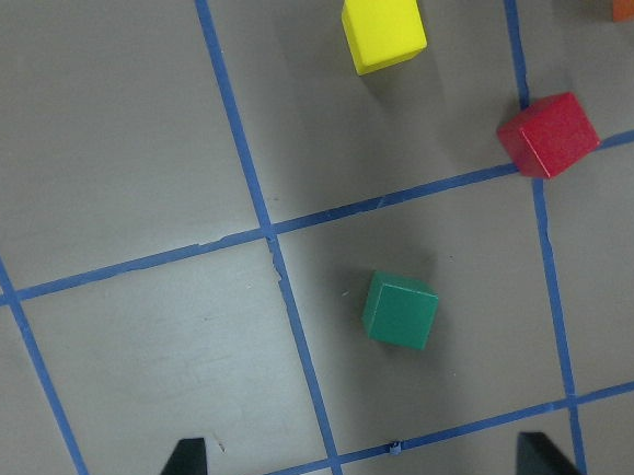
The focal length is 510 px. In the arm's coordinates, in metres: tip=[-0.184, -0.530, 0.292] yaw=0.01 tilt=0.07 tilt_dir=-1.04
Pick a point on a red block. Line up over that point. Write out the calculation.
Red block: at (552, 134)
Going straight down, the gripper lands at: (322, 269)
Error right in the picture: about 0.176 m
Error up in the picture: about 0.112 m
Picture right, in the arm's axes = (cos(yaw), sin(yaw)) = (cos(0.01), sin(0.01)) = (1.000, 0.010)
Picture up, in the arm's axes = (-sin(yaw), cos(yaw)) = (-0.010, 1.000)
Move = error right * picture right + error up * picture up = 0.176 * (1.000, 0.010) + 0.112 * (-0.010, 1.000) = (0.175, 0.114) m
Goal = tip + move = (-0.184, -0.530) + (0.175, 0.114) = (-0.009, -0.416) m
Distance to move = sqrt(0.175^2 + 0.114^2) = 0.209 m
Lined up before the move (within 0.02 m)? 0.209 >= 0.02, so no
